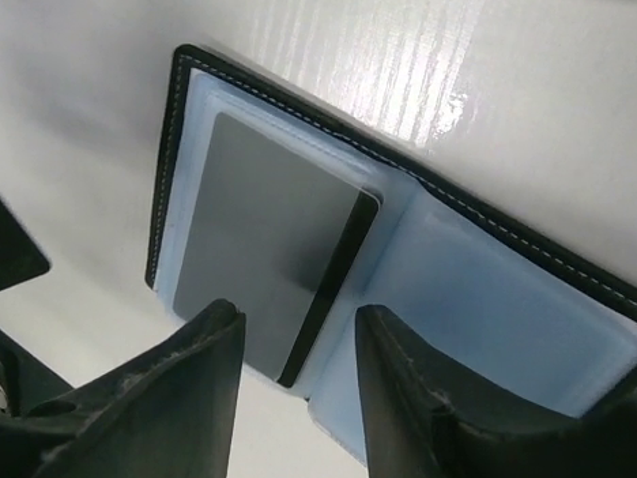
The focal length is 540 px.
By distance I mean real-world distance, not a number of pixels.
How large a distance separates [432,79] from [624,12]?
0.139 ft

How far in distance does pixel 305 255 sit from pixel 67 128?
0.395ft

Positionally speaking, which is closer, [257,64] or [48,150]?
[257,64]

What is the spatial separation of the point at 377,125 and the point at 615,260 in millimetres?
69

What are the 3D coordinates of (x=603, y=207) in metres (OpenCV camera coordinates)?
(0.067, -0.007, 0.126)

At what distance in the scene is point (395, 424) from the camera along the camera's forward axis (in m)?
0.084

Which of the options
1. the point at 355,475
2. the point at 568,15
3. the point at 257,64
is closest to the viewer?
the point at 568,15

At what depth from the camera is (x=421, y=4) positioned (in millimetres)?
129

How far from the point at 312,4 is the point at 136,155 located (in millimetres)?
94

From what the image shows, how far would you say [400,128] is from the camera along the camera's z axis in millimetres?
144

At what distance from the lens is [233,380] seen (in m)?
0.130

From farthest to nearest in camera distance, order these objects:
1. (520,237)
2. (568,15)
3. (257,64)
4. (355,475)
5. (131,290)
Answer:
(131,290)
(355,475)
(257,64)
(520,237)
(568,15)

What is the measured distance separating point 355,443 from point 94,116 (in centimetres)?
15.7

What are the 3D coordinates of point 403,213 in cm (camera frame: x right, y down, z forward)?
(2.3, -0.7, 14.8)

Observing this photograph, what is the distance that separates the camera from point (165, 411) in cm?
7.4

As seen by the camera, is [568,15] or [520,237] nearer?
[568,15]

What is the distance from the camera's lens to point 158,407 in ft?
0.243

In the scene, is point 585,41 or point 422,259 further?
point 422,259

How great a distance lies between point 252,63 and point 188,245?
7.1cm

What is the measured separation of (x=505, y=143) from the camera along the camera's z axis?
13.2 centimetres

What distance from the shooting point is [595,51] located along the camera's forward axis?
11.4 cm

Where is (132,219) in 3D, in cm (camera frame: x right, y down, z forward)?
(-7.6, -0.8, 21.7)

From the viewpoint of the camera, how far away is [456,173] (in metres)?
0.141
